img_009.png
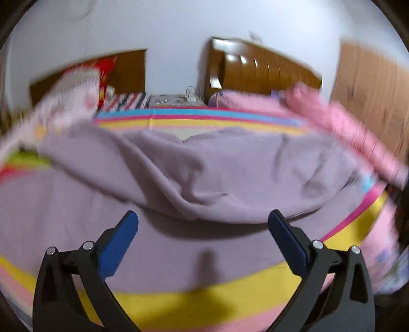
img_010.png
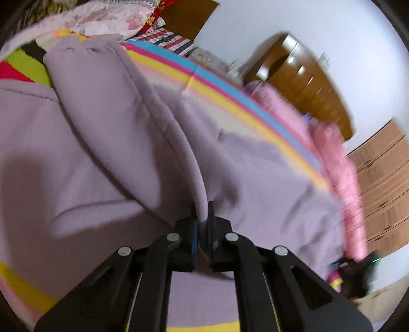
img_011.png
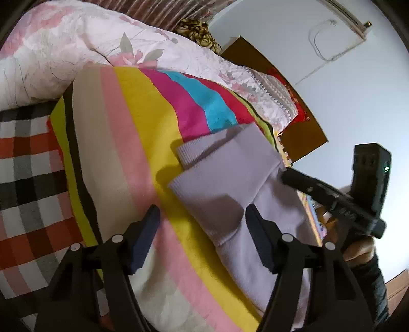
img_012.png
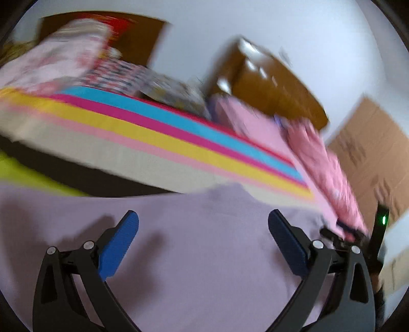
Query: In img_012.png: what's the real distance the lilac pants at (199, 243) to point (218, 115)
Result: My estimate is 1043 mm.
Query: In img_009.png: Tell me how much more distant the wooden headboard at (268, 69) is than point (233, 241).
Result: Estimated 1193 mm.
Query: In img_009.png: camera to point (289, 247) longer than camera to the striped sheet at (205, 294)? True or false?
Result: False.
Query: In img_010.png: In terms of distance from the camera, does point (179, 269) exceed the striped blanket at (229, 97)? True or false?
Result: False.
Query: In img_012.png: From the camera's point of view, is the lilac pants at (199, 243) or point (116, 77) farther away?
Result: Point (116, 77) is the more distant one.
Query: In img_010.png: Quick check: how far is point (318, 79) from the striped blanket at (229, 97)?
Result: Approximately 1471 mm.
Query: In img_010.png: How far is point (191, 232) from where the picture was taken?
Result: I'd estimate 80 mm.
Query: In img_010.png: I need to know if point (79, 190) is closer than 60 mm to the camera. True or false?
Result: False.
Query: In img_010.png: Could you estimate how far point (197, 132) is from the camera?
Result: About 172 mm.
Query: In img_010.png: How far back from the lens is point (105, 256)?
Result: Looks like 91 mm.
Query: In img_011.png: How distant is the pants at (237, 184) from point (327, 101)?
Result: I'd say 1652 mm.
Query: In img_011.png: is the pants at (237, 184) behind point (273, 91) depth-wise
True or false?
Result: False.
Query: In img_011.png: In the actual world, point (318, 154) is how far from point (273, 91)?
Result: About 793 mm, straight-line.
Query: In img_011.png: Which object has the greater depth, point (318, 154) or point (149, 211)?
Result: My answer is point (318, 154).
